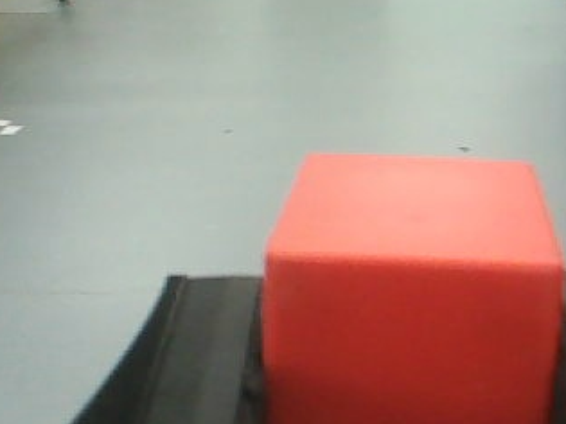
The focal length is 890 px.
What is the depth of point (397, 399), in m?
0.106
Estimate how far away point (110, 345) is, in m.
1.691
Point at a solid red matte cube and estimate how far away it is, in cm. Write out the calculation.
Position in the image: (412, 288)
Edge pixels: (263, 325), (557, 340)
Apparent span = √((557 − 263)² + (340 − 325)²) = 294 px
Physical span ≈ 3.4 cm
Depth = focal length × physical span ÷ apparent span = 890 × 3.4 ÷ 294 = 10.3 cm
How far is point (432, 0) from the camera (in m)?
3.879
